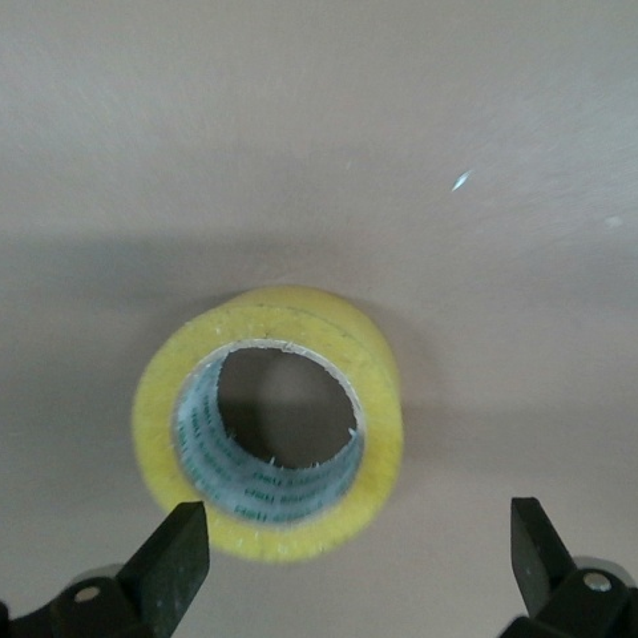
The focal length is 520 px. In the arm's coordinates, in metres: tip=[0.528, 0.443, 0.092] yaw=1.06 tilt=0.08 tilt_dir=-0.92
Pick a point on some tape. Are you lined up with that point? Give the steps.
Tape: at (375, 398)
Where the gripper would land: (366, 471)
Offset right in the image ≈ 0.004 m
Offset up in the image ≈ 0.028 m
Image right, in the arm's axes = (cos(yaw), sin(yaw)) = (cos(1.06), sin(1.06)) = (0.489, 0.872)
Image up, in the arm's axes = (-sin(yaw), cos(yaw)) = (-0.872, 0.489)
Move = offset right * image right + offset up * image up = 0.004 * (0.489, 0.872) + 0.028 * (-0.872, 0.489) = (-0.022, 0.017) m
New position = tip + move = (0.528, 0.443) + (-0.022, 0.017) = (0.506, 0.460) m
Distance to move = sqrt((-0.022)^2 + 0.017^2) = 0.028 m
Lined up (within 0.02 m)? 0.028 >= 0.02, so no
